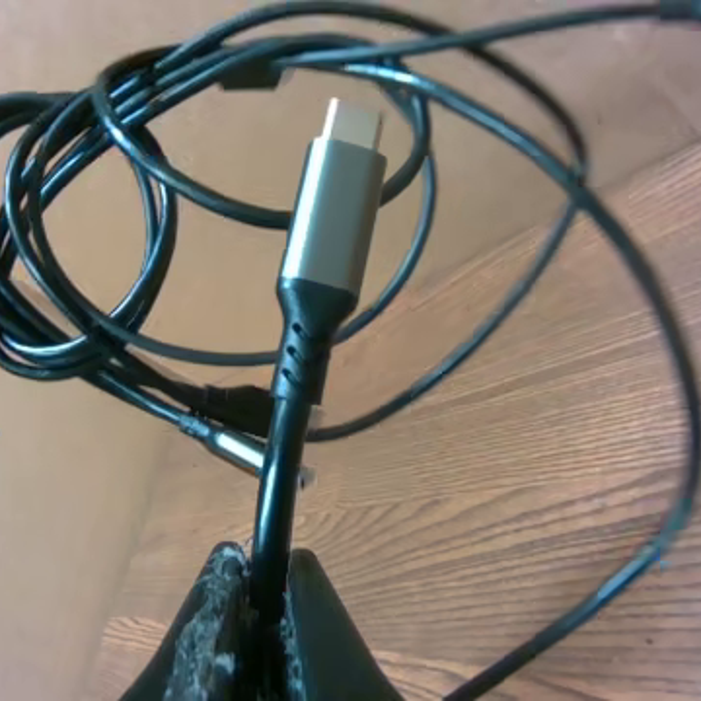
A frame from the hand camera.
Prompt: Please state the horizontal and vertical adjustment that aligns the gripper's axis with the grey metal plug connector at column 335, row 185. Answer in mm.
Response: right 8 and up 54

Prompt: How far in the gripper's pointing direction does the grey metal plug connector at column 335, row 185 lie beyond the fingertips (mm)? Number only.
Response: 26

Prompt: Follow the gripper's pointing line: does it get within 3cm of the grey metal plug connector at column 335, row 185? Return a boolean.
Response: False

